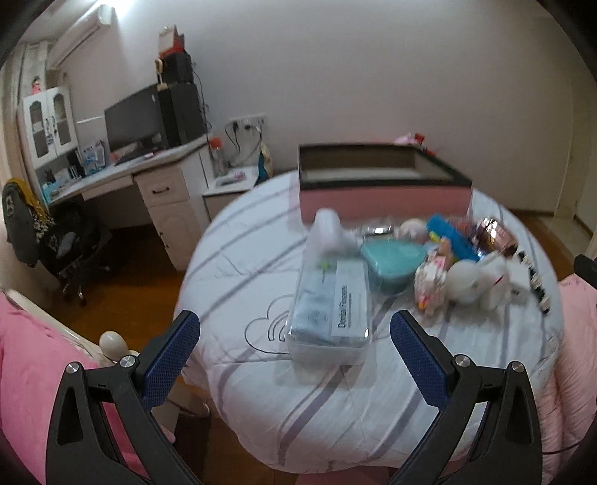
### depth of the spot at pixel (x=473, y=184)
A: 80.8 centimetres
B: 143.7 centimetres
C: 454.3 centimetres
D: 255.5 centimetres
B

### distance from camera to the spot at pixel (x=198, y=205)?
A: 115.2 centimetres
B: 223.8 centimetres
A

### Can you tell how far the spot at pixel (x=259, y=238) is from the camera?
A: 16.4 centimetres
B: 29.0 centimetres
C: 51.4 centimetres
B

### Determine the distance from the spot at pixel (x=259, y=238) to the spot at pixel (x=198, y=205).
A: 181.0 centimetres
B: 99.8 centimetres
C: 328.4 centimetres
B

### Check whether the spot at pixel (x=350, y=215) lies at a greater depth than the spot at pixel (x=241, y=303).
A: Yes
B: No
A

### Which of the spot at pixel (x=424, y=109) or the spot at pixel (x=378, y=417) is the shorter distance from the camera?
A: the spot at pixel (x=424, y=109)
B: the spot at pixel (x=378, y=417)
B

